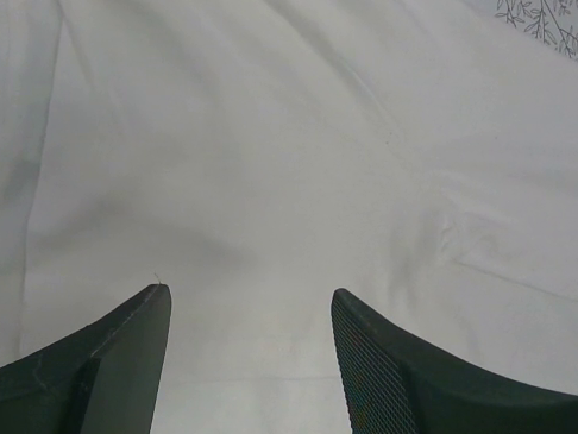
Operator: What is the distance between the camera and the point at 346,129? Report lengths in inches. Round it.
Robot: 9 in, roughly.
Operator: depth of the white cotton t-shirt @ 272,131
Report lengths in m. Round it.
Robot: That's 0.21 m.
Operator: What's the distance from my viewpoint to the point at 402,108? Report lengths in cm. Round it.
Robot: Looks like 23 cm.
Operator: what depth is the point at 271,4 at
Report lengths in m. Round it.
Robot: 0.20 m or so.
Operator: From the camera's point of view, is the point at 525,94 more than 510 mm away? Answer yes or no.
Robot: No.
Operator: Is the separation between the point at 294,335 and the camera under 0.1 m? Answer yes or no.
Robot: No.
